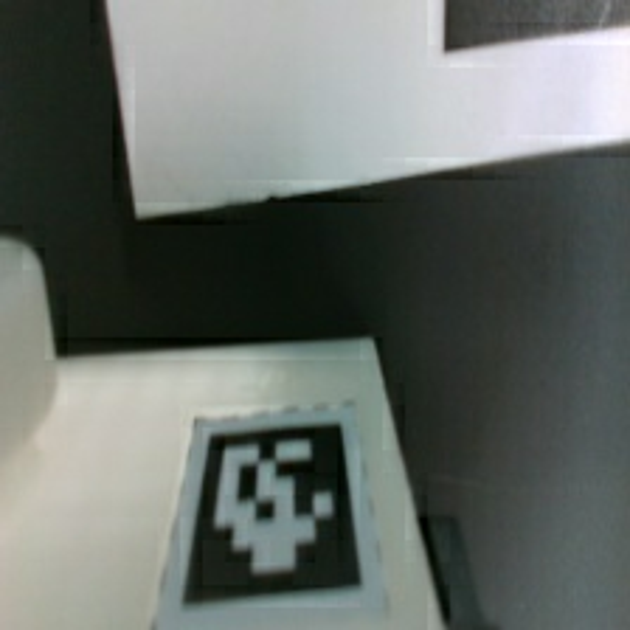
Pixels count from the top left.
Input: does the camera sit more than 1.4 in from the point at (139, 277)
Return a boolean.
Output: True
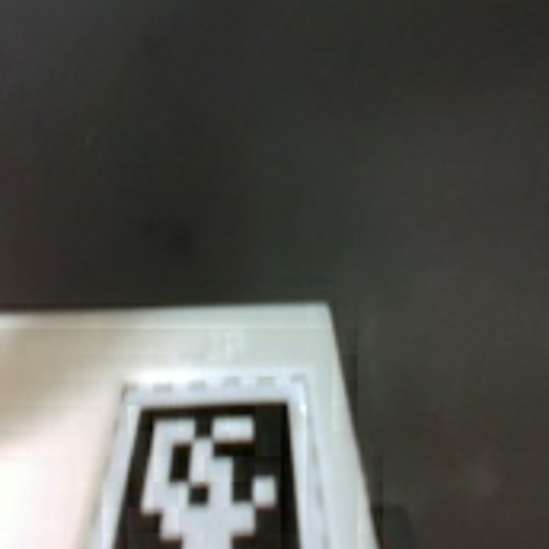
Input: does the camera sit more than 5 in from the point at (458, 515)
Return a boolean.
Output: True
